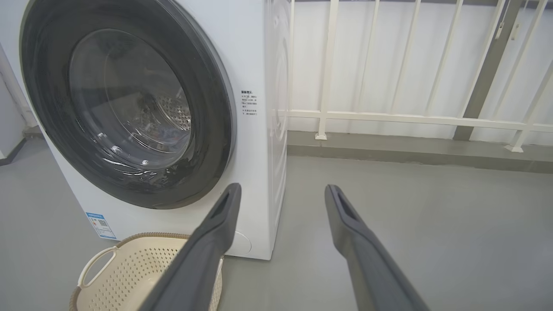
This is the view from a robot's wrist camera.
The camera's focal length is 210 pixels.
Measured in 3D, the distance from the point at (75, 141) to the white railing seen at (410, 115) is 1.358 metres.
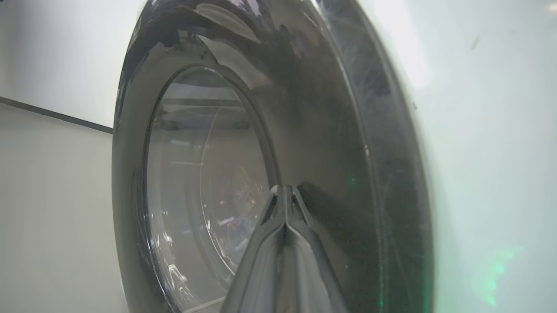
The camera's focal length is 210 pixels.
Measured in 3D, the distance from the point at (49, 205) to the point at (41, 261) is 0.247 metres.
